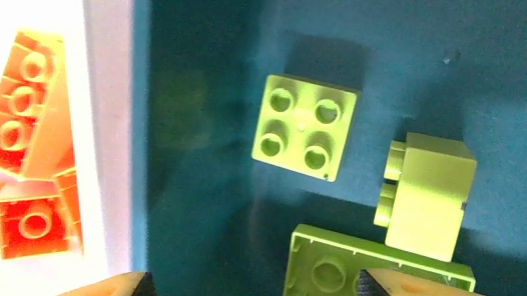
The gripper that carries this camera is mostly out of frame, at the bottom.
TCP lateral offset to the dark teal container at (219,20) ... 0.4 inches to the left
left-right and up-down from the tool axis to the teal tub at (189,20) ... 0.8 inches to the left; 2.2 inches up
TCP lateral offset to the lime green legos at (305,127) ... 0.7 inches to the right
